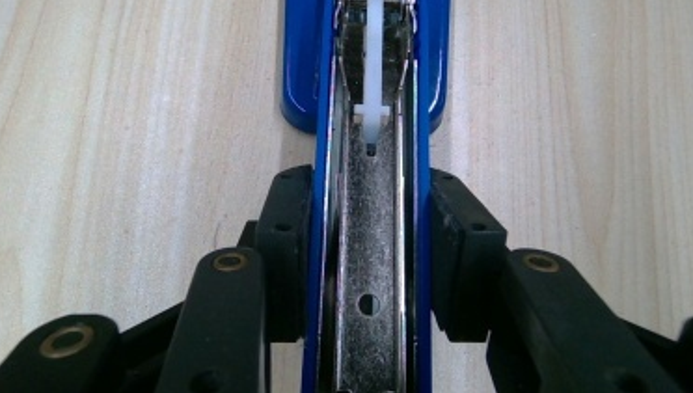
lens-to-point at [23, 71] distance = 12.6 centimeters.
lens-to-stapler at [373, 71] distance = 8.8 centimeters.
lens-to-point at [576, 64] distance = 13.6 centimeters.
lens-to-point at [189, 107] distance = 12.6 centimeters.
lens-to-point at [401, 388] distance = 7.4 centimeters.
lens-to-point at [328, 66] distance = 9.2 centimeters.
